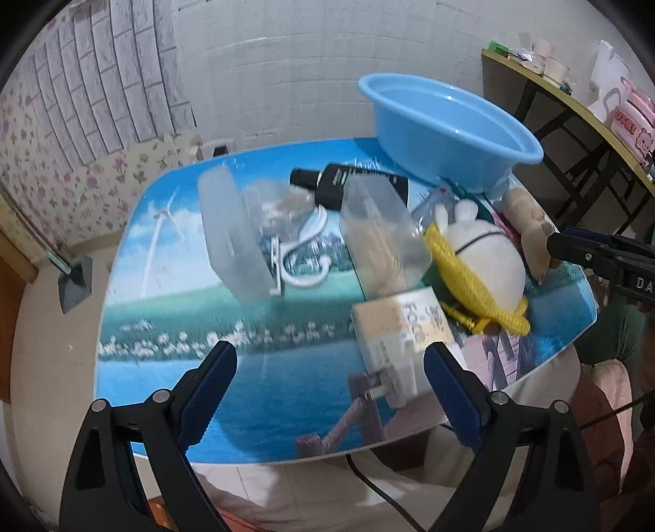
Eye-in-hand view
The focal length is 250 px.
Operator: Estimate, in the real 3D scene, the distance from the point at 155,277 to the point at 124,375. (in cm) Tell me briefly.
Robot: Just about 9.8 cm.
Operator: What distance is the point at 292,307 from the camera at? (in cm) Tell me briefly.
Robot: Roughly 18.7 cm.
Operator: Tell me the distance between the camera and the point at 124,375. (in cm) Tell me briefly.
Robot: I'd say 14.6 cm.
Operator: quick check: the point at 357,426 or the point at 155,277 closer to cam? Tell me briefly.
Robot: The point at 357,426 sits closer.
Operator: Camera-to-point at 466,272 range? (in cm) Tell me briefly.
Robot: That's 13.5 cm.
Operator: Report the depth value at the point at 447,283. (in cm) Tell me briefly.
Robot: Roughly 15.5 cm from the viewpoint.
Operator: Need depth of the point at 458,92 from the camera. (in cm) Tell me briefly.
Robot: 29.5 cm, roughly.
